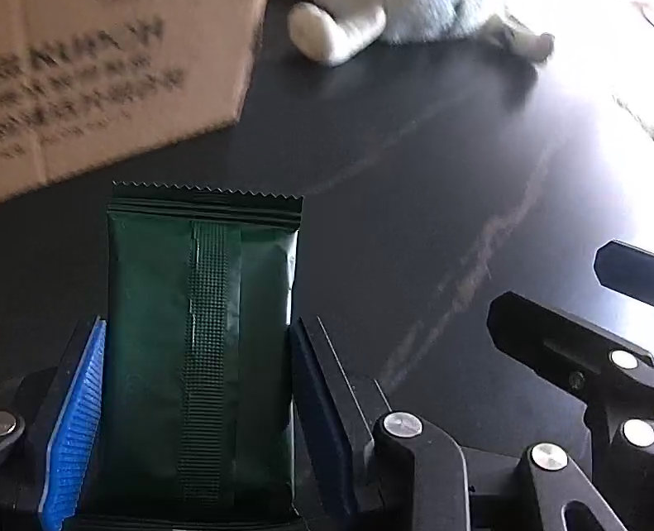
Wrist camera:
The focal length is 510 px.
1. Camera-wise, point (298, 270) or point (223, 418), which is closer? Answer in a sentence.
Point (223, 418) is closer to the camera.
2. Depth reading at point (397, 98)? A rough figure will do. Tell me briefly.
About 15 inches.
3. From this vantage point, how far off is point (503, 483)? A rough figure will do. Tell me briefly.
Close to 3 inches.
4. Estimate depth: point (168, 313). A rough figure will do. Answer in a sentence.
The camera is 5 inches from point (168, 313).
